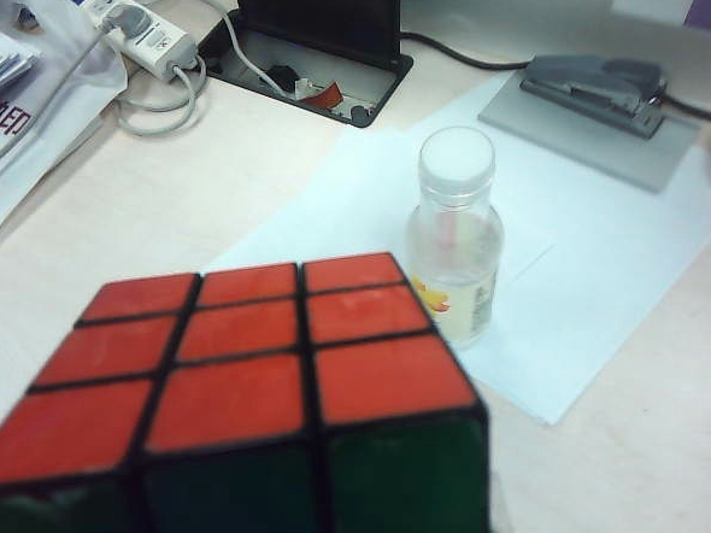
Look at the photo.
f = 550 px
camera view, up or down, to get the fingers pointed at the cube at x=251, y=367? Up
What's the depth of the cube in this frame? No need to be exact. 3 inches
